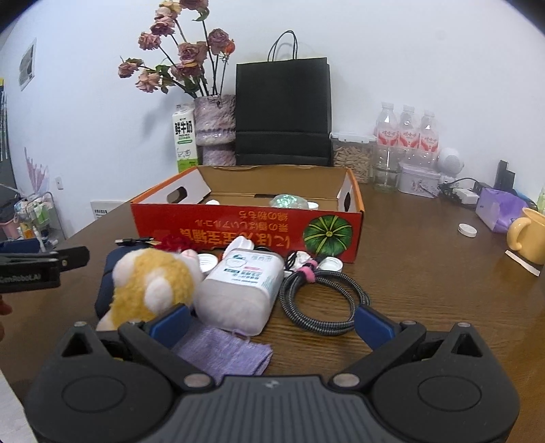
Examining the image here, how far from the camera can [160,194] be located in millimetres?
402

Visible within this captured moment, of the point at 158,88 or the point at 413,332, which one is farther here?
the point at 158,88

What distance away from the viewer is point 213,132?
656mm

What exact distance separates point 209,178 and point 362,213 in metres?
0.37

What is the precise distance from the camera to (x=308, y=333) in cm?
22.2

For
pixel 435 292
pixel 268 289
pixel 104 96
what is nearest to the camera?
pixel 268 289

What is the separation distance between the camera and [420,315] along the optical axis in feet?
0.75

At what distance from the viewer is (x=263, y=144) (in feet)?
2.12

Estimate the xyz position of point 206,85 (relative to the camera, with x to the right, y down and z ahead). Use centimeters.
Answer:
(-18.9, -45.5, 59.6)

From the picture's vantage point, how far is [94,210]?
3.831 feet

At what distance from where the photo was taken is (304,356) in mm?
201

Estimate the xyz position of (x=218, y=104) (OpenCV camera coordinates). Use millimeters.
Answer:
(-153, -393, 613)

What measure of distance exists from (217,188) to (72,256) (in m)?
0.41

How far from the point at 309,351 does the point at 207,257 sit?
0.17 m

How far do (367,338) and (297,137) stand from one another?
59.2 cm

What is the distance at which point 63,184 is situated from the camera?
1180 mm

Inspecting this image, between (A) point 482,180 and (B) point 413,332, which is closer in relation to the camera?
(B) point 413,332

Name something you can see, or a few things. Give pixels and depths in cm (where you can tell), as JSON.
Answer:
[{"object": "white bottle", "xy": [244, 286], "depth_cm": 21.5}, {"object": "red cardboard box", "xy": [245, 225], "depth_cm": 31.4}, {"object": "purple cloth", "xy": [225, 351], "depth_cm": 19.5}, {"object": "yellow mug", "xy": [526, 235]}, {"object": "brown table", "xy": [426, 273], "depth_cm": 29.0}, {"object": "coiled striped cable", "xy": [324, 296]}]
